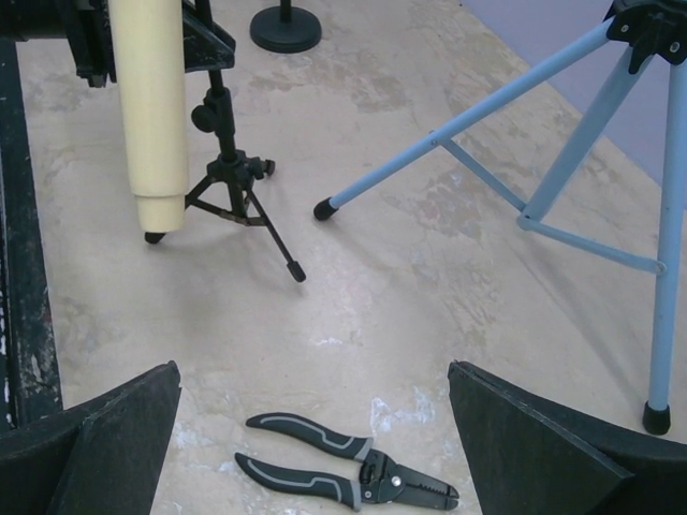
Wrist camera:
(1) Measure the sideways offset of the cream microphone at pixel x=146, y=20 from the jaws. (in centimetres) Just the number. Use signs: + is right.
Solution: -7
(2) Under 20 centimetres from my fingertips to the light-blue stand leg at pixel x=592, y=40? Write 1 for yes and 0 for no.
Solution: 0
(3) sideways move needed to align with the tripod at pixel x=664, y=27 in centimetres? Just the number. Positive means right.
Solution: 22
